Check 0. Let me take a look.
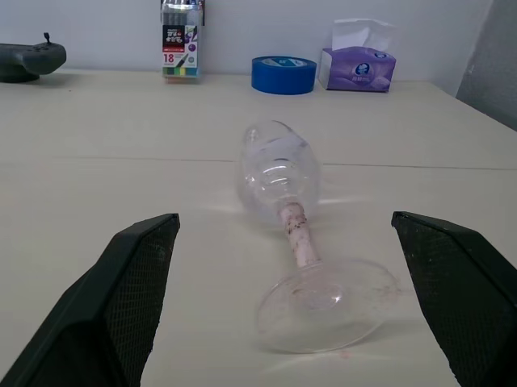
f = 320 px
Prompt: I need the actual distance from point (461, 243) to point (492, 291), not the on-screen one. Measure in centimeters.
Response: 1.3 centimeters.

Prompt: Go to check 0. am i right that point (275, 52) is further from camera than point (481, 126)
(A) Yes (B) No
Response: A

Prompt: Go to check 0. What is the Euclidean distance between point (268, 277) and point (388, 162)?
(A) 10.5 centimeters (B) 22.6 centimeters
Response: B

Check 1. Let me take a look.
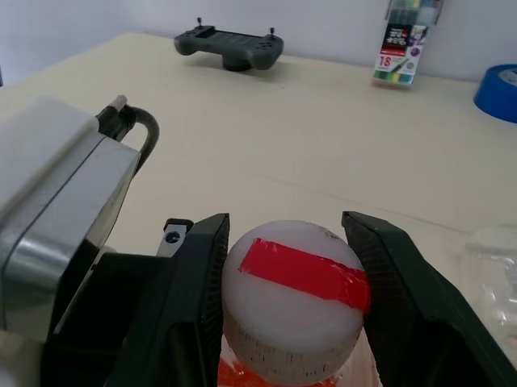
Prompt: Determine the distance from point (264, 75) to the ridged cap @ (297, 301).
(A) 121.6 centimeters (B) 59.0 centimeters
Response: B

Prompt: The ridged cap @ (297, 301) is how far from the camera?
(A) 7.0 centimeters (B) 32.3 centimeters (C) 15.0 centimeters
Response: A

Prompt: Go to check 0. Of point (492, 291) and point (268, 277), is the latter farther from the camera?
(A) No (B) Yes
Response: B

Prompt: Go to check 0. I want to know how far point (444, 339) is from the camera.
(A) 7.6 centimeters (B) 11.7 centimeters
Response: A

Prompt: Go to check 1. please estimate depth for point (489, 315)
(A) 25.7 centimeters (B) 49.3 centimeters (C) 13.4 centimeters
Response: A

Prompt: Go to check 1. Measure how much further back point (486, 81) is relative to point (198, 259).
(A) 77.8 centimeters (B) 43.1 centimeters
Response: B

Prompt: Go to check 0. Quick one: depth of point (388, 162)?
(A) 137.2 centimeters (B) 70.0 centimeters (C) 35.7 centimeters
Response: C

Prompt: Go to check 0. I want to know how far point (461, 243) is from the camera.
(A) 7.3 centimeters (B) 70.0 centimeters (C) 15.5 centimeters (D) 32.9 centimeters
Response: A

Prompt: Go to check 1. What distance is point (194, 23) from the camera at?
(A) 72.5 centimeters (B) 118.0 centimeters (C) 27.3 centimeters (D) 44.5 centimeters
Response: A

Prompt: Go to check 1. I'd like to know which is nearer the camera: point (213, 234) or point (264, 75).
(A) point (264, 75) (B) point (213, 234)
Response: B

